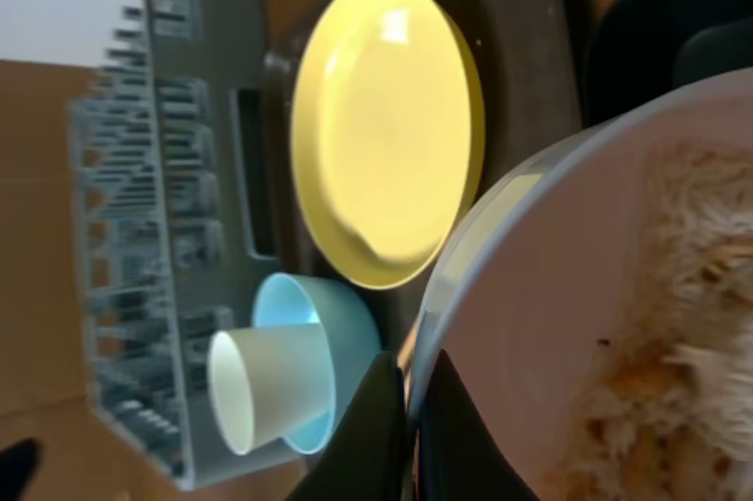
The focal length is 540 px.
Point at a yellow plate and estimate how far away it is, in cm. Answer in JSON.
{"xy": [389, 106], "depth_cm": 33.0}
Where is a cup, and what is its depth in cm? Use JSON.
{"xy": [269, 361], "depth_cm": 32.9}
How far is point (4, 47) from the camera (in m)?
0.87
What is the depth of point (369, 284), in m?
0.33
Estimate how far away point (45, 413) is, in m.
0.91
